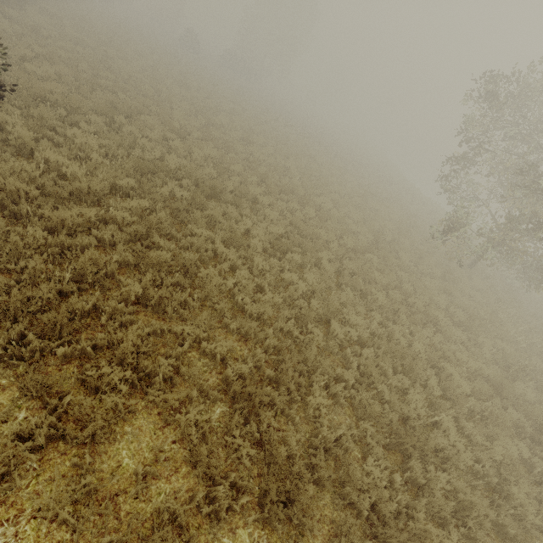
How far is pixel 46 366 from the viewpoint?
3.73 meters

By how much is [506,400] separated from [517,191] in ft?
31.8

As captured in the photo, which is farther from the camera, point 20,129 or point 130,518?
point 20,129

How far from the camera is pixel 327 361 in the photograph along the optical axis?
574 cm

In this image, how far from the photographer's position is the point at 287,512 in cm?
369

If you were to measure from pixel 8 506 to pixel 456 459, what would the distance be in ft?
23.7

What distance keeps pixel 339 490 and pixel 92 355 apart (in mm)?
4406

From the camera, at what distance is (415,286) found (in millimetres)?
11523

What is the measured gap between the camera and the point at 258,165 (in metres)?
13.7

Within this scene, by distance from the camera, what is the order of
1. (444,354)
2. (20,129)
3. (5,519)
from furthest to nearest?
(444,354) > (20,129) > (5,519)

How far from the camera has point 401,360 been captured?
7059 millimetres

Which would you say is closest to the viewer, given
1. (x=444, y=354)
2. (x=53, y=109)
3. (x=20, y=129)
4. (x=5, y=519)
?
(x=5, y=519)

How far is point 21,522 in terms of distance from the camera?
2.73m

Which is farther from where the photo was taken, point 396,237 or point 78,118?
point 396,237

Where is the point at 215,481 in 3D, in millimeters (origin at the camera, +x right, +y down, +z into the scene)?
(-769, 2861, 3699)

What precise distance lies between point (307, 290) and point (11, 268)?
627 cm

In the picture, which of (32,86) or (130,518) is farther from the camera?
(32,86)

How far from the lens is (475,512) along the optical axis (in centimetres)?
499

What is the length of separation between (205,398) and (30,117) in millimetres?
9686

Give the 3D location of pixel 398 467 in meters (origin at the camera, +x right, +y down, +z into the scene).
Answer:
(2.44, 3.76, 5.22)

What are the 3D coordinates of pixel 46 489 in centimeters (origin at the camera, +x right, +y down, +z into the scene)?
(-256, 248, 308)

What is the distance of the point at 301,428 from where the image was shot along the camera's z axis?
476 centimetres

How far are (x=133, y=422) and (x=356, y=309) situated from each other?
6.32 m
